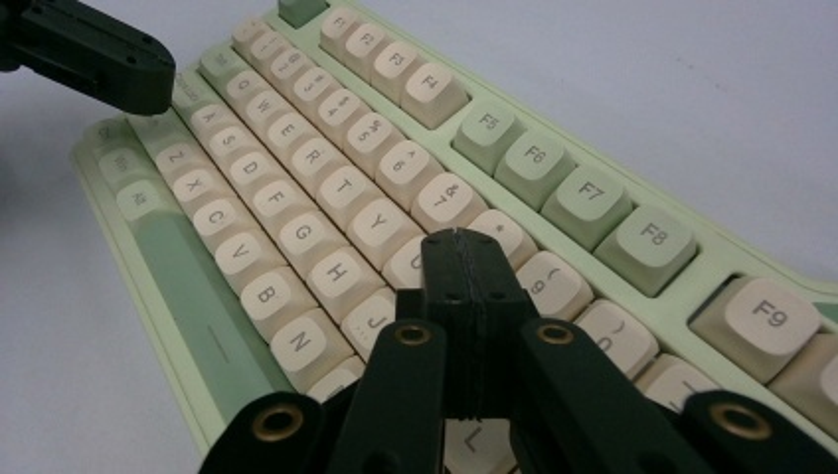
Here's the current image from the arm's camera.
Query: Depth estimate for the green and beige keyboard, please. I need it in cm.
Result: 14.3 cm
